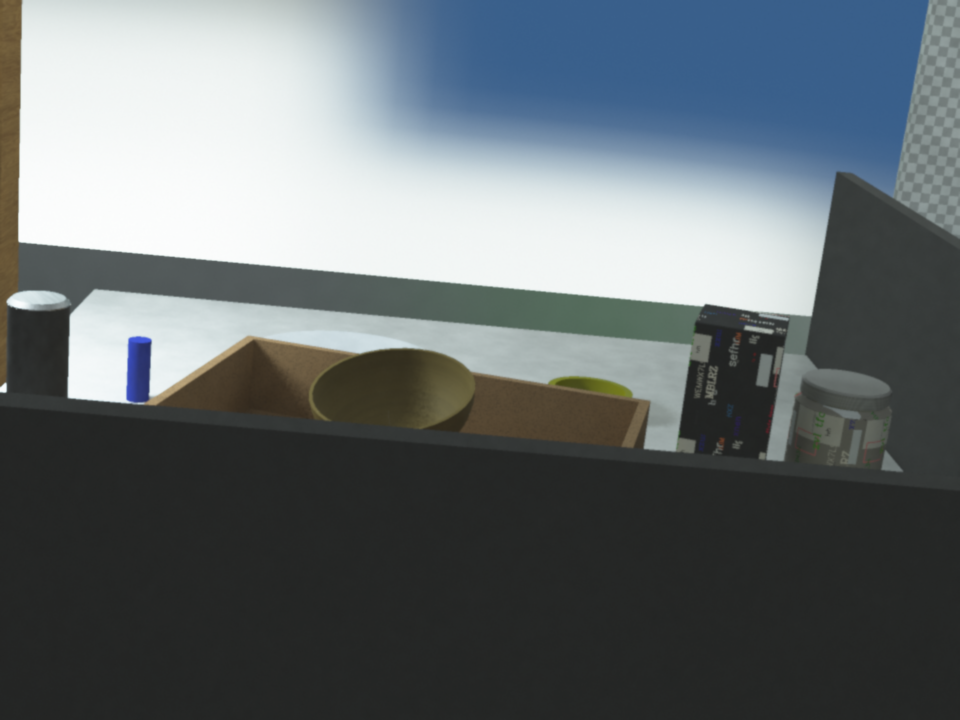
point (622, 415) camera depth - 138cm
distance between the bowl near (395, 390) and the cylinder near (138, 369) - 27cm
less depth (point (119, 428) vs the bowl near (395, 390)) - Point (119, 428)
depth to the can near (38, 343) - 127cm
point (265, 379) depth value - 145cm
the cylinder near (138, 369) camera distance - 144cm
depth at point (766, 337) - 120cm
